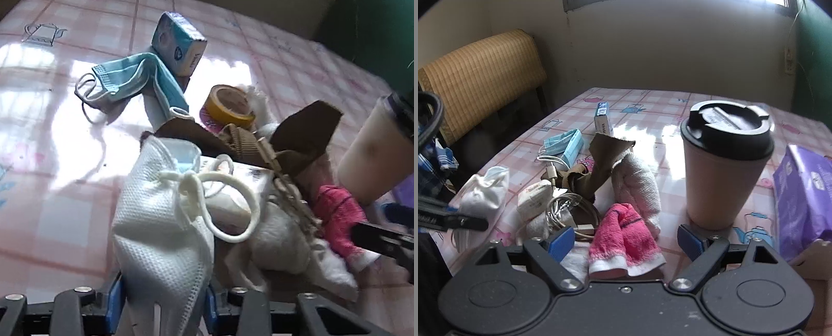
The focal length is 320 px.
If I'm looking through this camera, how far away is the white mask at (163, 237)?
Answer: Around 12.5 cm.
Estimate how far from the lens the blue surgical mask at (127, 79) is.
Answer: I'd say 29.5 cm.
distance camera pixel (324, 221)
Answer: It's 24.8 cm away.
